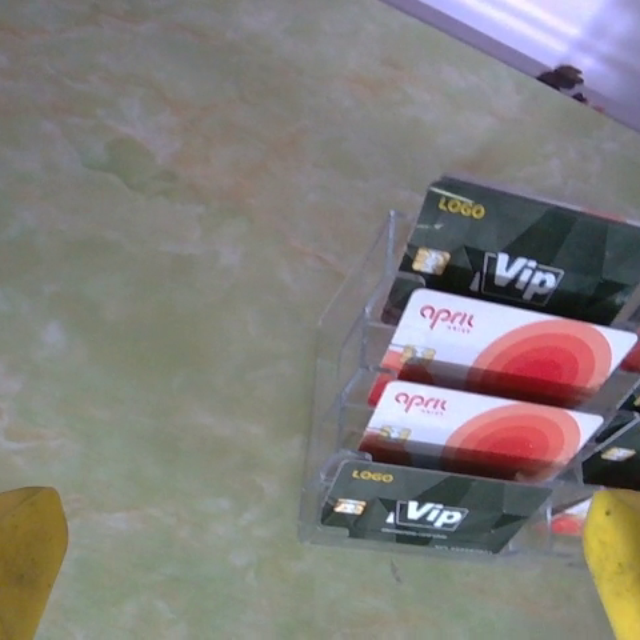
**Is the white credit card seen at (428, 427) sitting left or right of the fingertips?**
Right.

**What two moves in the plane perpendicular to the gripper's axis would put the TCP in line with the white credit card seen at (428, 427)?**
Right by 38 millimetres, down by 56 millimetres.

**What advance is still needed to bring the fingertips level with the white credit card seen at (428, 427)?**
Roughly 81 millimetres.

